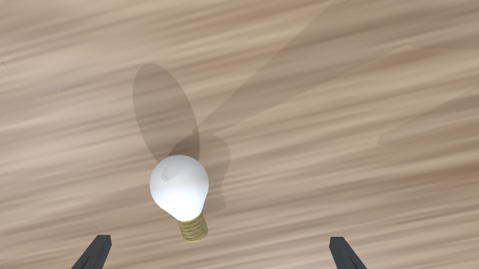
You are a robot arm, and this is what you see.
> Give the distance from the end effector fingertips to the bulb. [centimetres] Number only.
2.9
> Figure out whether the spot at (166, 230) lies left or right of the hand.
left
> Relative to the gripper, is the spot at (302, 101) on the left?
no
